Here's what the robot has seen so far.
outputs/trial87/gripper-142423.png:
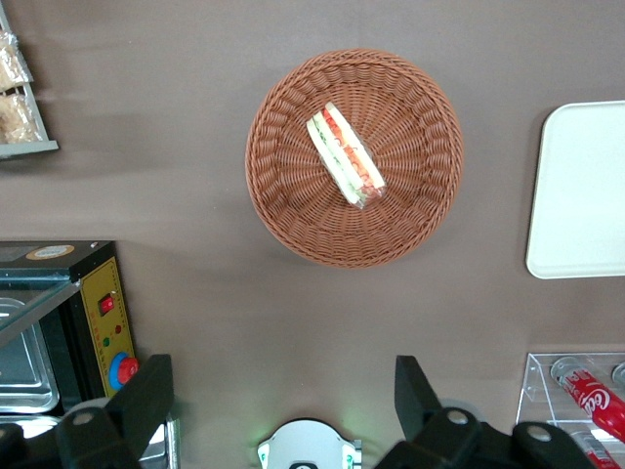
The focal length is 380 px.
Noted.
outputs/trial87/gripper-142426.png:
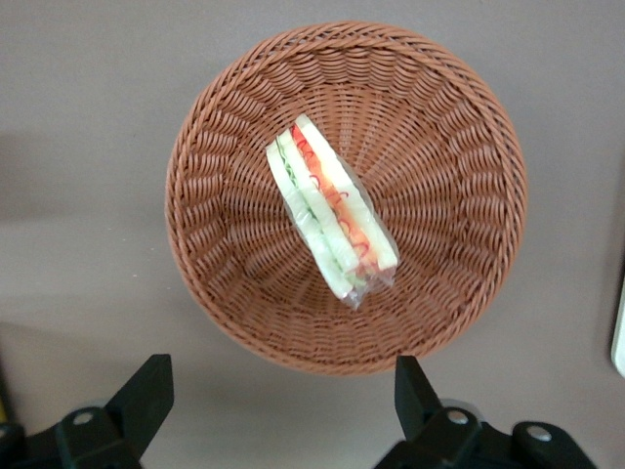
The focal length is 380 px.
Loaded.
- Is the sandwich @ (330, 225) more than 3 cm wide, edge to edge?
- Yes
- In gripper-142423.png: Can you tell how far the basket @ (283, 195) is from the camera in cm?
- The depth of the basket @ (283, 195) is 56.9 cm.
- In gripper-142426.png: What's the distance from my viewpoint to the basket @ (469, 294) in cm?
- The camera's distance to the basket @ (469, 294) comes out to 32.9 cm.
